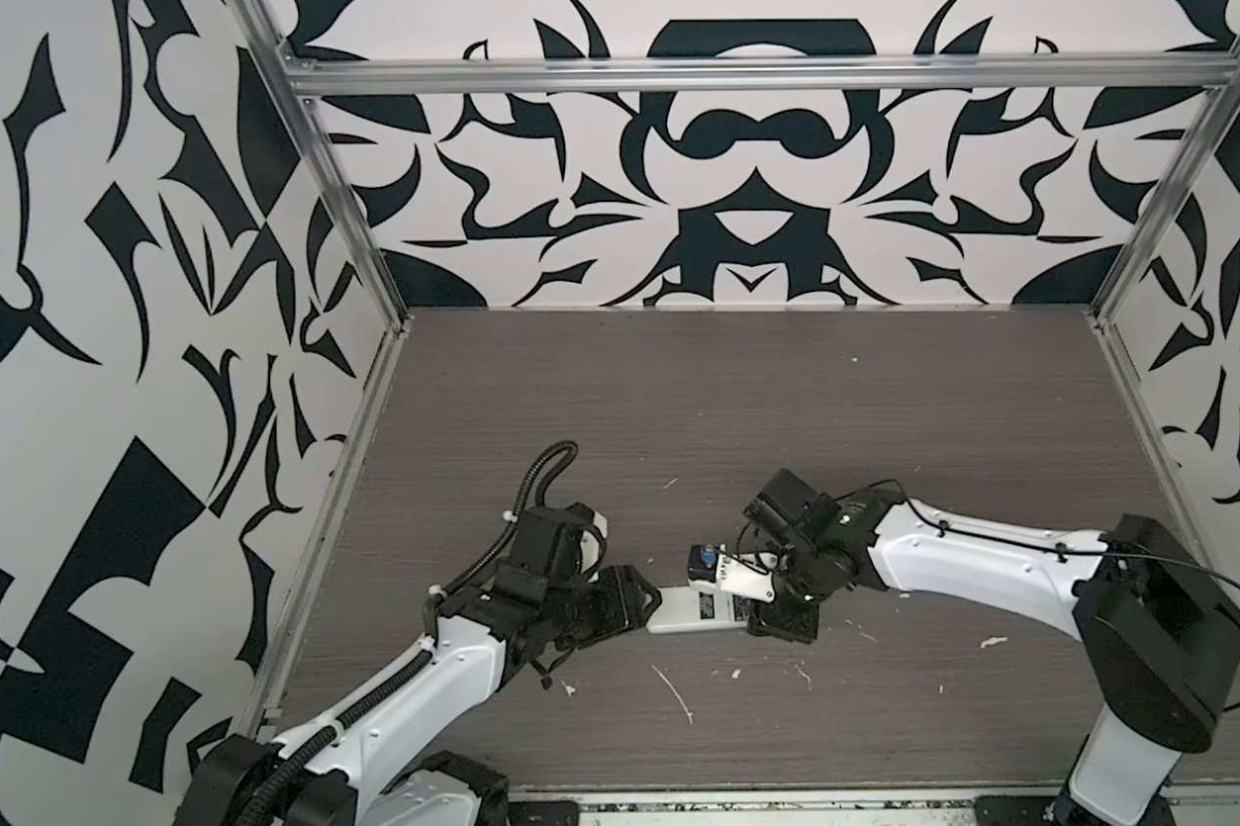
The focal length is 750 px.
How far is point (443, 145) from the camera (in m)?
1.040
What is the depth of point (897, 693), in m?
0.854
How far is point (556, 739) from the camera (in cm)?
82.3
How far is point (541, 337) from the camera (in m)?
1.233
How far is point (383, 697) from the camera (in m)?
0.504
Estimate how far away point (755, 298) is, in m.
1.252
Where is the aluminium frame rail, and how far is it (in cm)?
(784, 76), 93.5 cm
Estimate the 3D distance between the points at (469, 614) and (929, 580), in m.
0.375
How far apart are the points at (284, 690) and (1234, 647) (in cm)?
93.9
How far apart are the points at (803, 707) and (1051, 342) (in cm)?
72.8
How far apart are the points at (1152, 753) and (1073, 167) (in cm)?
81.1
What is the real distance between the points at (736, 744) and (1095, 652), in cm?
46.1
